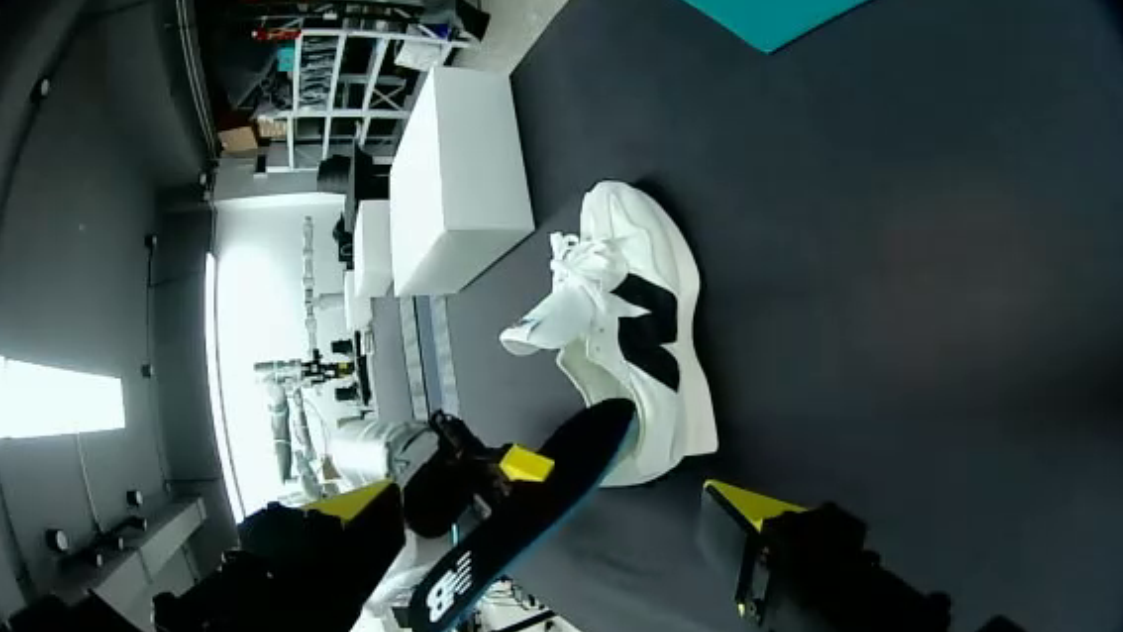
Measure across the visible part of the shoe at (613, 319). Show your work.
Actual size ≈ 25.1 cm
Opposite edges: (553, 235), (708, 451)
Size in pixels = √((708 − 553)² + (451 − 235)²) = 266 px
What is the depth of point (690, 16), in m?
0.310
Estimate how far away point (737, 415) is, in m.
0.337
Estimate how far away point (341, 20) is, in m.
2.221
